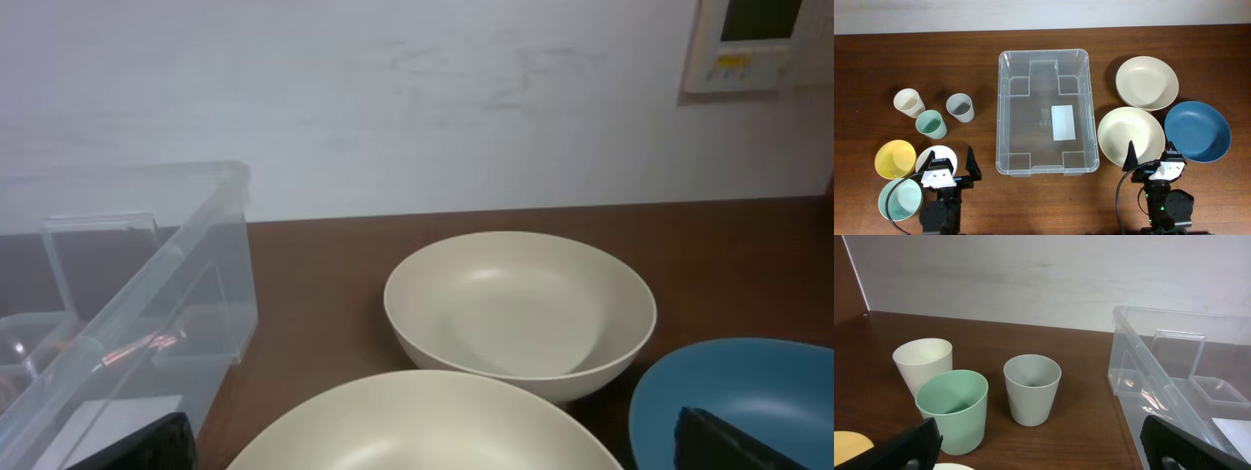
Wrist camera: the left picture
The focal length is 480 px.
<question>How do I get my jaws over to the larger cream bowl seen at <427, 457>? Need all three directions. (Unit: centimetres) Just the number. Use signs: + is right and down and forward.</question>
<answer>(+0.2, +15.1, +13.8)</answer>
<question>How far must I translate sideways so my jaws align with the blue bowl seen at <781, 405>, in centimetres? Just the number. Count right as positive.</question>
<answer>+23.1</answer>
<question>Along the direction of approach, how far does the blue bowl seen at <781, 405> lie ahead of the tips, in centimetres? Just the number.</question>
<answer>17.1</answer>
